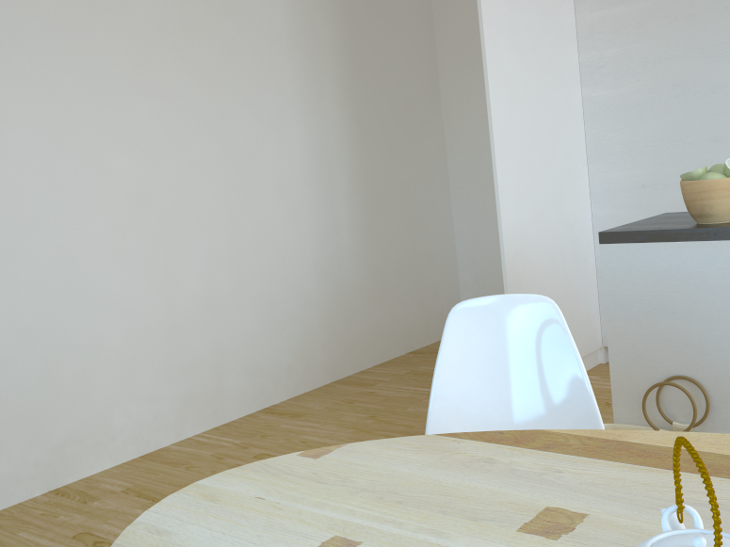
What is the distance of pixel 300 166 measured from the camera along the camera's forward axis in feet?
15.9

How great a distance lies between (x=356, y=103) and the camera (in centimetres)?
521

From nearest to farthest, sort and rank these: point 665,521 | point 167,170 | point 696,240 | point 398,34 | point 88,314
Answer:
point 665,521
point 696,240
point 88,314
point 167,170
point 398,34

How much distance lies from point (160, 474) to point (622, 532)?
9.73ft

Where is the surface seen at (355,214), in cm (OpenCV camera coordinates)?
(-6, -37, 520)

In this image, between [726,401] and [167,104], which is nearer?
[726,401]

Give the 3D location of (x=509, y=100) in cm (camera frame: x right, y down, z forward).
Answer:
(69, -84, 400)

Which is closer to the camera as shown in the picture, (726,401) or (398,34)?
(726,401)

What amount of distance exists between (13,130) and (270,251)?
156 cm

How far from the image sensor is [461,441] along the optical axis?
1518mm

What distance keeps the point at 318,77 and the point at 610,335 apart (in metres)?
2.80

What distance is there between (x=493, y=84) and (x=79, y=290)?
212cm

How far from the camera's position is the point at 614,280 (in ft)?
8.96

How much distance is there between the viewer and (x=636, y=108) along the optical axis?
440 centimetres

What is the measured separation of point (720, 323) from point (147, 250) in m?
2.63

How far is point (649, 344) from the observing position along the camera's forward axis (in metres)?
2.69

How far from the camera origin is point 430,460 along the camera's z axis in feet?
4.71

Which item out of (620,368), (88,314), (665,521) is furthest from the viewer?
(88,314)

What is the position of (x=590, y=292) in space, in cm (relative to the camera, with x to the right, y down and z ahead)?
(125, 10, 464)

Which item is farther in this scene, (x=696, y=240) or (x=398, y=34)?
(x=398, y=34)

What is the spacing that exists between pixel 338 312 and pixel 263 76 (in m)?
1.47

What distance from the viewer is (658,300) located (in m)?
2.65

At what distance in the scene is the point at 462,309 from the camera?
6.63 feet
